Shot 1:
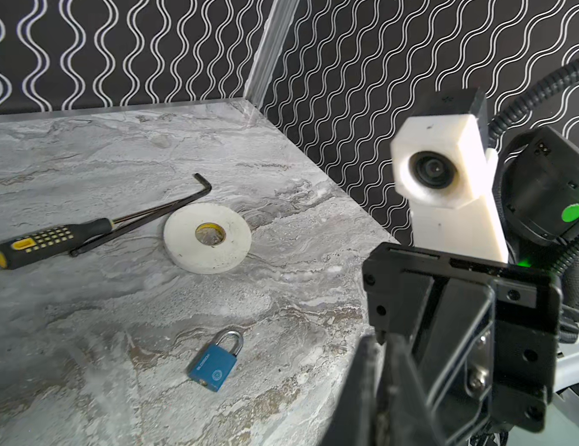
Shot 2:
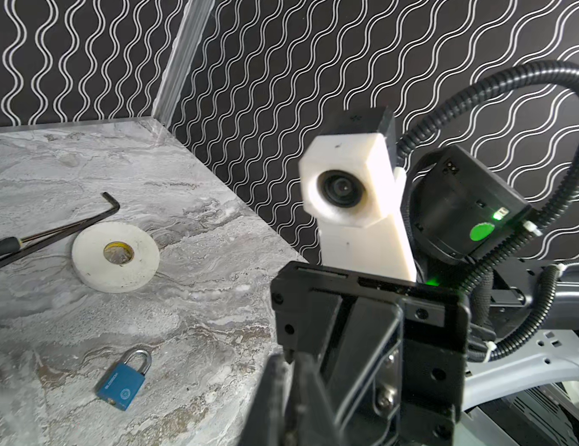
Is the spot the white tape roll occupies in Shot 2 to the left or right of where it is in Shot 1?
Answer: Left
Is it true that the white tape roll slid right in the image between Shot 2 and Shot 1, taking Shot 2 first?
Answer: Yes
